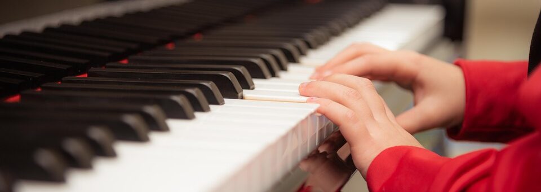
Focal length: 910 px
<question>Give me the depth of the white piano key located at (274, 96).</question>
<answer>0.593 m</answer>
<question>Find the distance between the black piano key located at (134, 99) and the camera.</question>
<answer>0.528 m</answer>
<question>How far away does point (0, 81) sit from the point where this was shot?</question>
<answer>0.569 m</answer>
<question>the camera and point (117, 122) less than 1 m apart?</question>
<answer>yes</answer>
